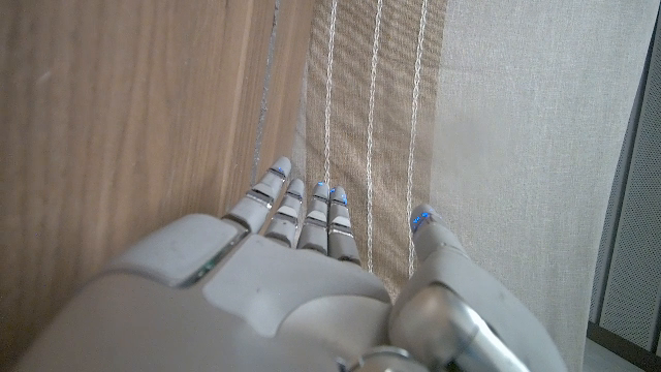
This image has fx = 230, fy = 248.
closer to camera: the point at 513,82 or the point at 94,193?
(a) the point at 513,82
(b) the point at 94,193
b
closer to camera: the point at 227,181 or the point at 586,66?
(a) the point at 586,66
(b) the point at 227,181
b
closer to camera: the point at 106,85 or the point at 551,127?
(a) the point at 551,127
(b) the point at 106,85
b
